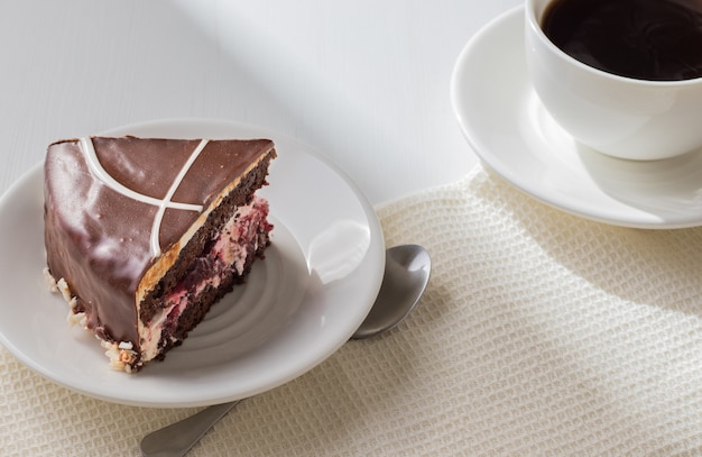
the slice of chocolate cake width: 3 in
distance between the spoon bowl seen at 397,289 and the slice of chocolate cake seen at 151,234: 4 in
